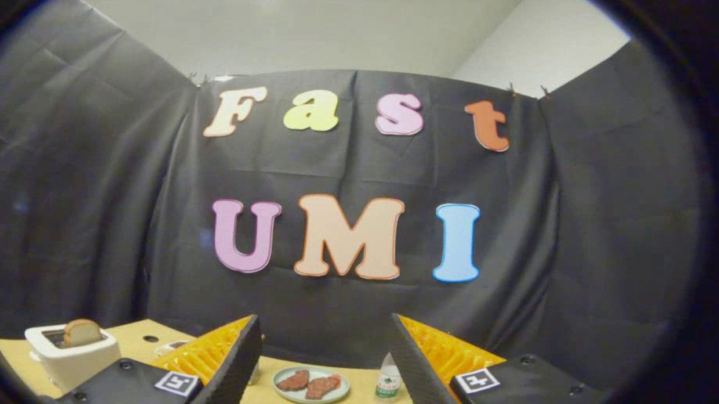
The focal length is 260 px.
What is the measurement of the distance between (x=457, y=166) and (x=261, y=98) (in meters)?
0.89

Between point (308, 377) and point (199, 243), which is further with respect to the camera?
point (199, 243)

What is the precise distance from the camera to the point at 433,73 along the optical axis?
177.9 centimetres

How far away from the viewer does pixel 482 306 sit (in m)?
0.72

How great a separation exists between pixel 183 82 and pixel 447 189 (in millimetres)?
1522

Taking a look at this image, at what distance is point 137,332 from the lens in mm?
485

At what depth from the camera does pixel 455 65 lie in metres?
1.73

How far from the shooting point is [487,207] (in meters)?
0.83

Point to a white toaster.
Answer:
(70, 358)

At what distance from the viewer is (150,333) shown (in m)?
0.52

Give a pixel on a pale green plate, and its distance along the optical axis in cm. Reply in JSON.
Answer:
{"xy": [311, 395], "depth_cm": 43.7}

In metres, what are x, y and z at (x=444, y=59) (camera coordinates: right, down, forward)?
(0.714, -1.319, 1.672)

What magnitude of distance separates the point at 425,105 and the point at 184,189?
108.6 cm

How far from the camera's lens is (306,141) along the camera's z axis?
3.056 ft

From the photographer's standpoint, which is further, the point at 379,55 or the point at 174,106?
the point at 379,55

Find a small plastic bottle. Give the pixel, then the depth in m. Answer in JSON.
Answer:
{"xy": [387, 379], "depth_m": 0.447}

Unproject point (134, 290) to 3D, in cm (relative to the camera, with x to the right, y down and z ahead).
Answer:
(-92.7, 40.9, 69.3)

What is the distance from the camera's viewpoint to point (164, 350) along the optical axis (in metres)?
0.44

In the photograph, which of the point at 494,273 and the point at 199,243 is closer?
the point at 494,273

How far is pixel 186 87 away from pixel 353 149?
112.2 cm
